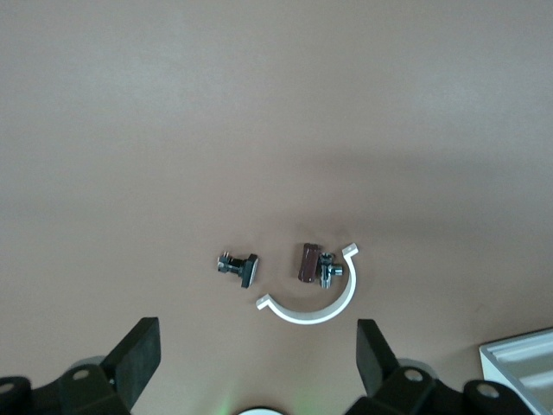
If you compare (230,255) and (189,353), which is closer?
(230,255)

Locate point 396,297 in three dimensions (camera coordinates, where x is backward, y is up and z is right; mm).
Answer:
(-601, -156, 210)

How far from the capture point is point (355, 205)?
0.553 metres

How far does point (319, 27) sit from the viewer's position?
0.480 m

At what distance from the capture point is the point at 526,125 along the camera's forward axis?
1.714ft

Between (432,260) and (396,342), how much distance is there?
17.4cm

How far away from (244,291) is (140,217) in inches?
8.55

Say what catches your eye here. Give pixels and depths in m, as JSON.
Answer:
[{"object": "white C-shaped clamp", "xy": [318, 316], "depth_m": 0.592}, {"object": "black T-bolt", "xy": [239, 268], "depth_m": 0.559}]

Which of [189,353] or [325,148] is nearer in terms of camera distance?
[325,148]

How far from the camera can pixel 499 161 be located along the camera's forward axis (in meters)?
0.537

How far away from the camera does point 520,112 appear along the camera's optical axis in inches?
20.36

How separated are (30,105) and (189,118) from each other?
24.0cm

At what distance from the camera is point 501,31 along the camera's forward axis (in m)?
0.486

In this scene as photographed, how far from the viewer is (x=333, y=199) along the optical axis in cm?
55.0

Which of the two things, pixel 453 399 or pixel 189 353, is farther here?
pixel 189 353

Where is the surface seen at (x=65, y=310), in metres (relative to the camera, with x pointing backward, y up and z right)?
(-0.597, -0.179, -0.385)

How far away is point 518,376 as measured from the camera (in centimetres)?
60.1

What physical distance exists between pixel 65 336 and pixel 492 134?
81.7 cm
